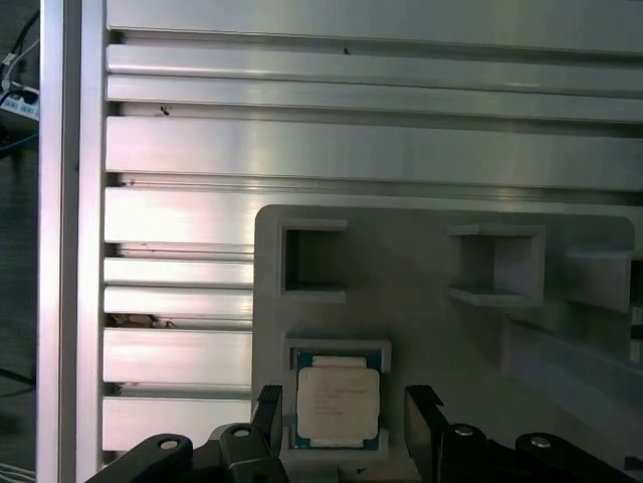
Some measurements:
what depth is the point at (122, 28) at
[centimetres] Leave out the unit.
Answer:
22.0
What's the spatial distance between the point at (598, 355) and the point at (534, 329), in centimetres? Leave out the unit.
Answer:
4.9
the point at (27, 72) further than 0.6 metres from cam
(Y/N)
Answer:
Y
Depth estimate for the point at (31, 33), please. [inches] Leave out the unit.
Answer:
39.8
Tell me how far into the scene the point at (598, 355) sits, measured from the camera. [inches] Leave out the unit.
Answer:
6.1
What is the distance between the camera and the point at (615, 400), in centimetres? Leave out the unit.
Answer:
14.3
